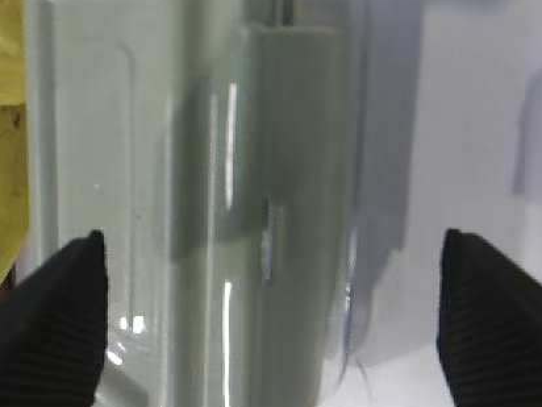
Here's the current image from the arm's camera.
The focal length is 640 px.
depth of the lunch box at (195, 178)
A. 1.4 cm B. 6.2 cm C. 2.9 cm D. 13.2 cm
D
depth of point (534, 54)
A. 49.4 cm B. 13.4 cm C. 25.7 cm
B
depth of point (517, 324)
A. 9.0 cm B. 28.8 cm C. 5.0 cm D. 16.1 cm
A
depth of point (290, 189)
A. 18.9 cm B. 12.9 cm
B
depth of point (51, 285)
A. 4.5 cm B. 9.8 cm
B
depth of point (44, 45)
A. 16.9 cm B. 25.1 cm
A
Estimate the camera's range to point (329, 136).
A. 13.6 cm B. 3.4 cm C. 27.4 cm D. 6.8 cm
A
